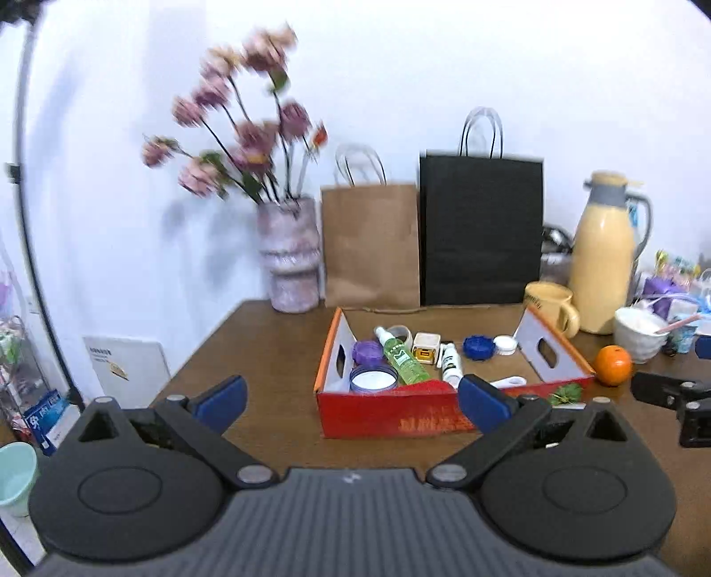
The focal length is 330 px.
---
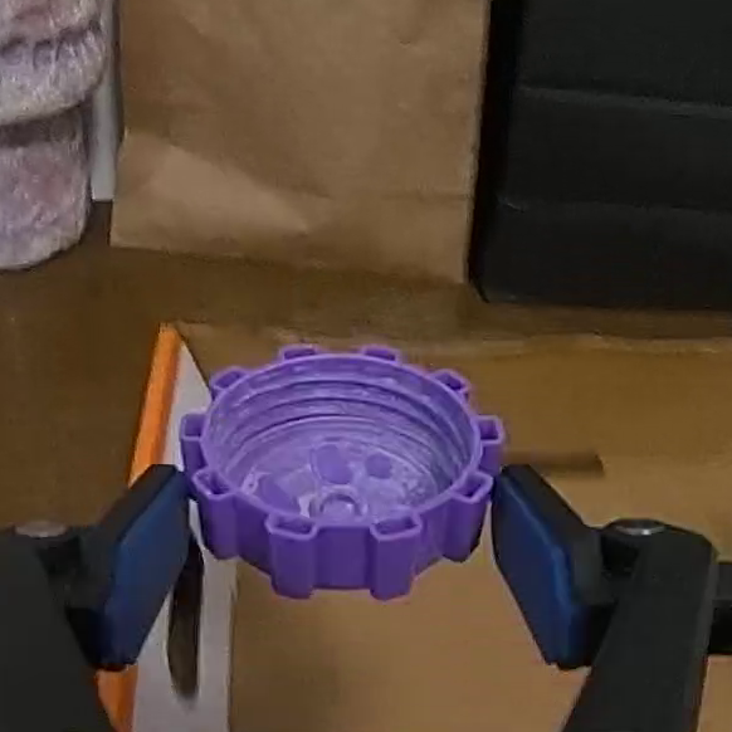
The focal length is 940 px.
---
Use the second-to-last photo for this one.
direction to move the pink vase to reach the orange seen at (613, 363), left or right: right
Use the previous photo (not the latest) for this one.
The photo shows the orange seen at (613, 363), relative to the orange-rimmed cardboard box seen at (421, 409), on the right.
